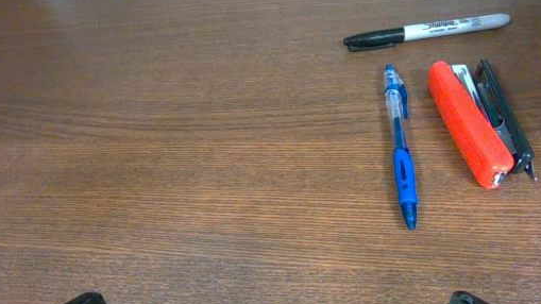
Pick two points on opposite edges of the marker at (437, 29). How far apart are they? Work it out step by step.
True size: about 13.6 cm
Edge pixels: (346, 45), (509, 17)
Size in pixels = sqrt((509 - 346)^2 + (45 - 17)^2) = 165 px
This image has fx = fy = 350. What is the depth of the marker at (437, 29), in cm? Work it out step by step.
Distance from the camera = focal length * true size / size in pixels = 350 * 13.6 / 165 = 28.8 cm
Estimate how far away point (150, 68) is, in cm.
33.8
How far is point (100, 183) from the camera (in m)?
0.268
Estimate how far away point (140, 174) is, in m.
0.266
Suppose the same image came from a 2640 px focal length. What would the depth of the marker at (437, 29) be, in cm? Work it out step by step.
Distance from the camera = focal length * true size / size in pixels = 2640 * 13.6 / 165 = 217.6 cm
